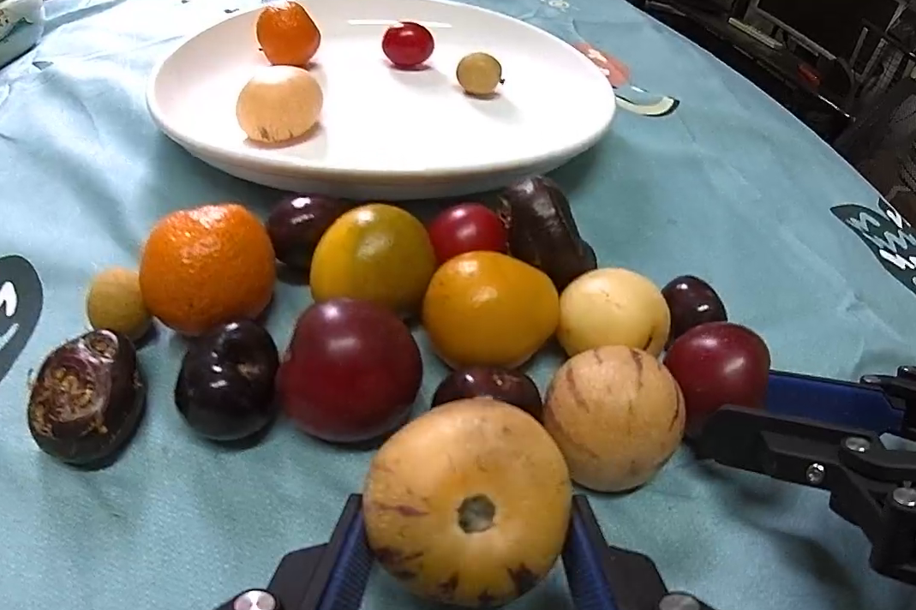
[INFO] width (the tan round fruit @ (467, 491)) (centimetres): 4.4
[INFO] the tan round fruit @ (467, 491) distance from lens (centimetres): 10.2
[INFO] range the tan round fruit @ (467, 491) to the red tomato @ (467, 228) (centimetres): 10.2
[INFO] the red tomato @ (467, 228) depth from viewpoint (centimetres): 17.4
